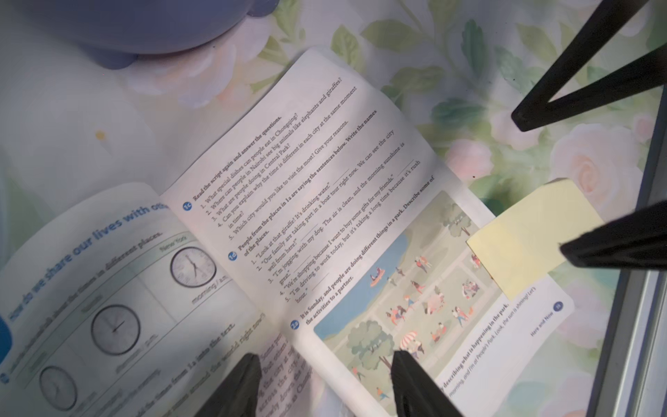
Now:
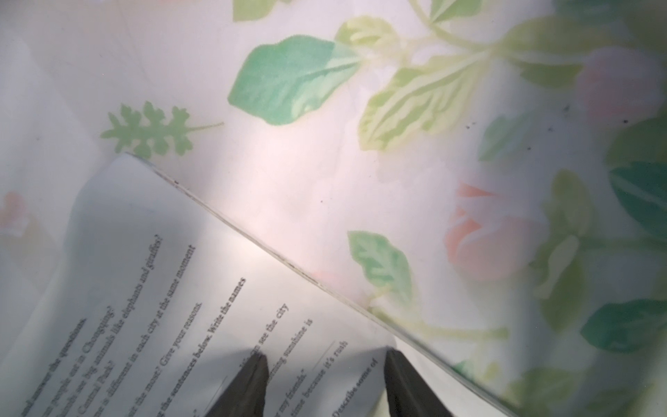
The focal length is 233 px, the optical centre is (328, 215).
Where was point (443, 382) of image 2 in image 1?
[381, 318]
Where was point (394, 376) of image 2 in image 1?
on the gripper
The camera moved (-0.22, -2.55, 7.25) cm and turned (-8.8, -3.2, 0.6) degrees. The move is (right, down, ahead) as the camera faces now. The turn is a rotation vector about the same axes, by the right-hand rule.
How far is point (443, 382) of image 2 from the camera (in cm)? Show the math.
Same point in image 1: (381, 318)
Lens distortion: small, but non-square pixels can throw off triangulation
Estimated depth ≈ 10.1 cm
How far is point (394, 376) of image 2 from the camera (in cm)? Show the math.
Same point in image 1: it moves with the camera, so can't triangulate
Estimated depth ≈ 8.1 cm
